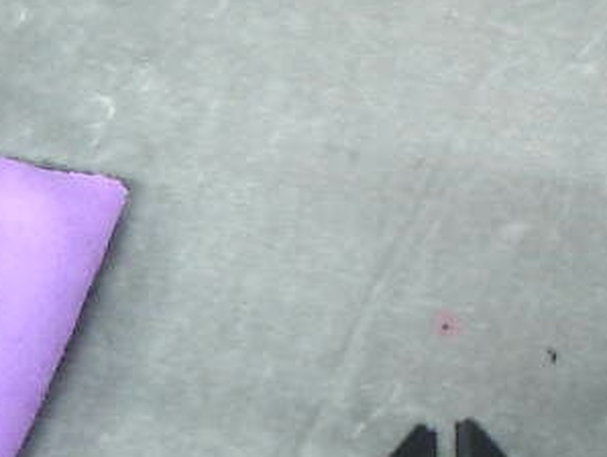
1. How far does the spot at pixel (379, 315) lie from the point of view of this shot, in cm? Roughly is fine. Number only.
31
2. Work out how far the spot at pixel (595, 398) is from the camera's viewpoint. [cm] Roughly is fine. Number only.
29
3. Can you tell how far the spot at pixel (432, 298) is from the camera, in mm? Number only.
313
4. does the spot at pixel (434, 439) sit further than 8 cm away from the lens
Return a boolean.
True
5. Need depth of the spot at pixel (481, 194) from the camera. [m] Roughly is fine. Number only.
0.32
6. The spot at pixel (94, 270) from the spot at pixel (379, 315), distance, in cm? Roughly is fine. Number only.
10
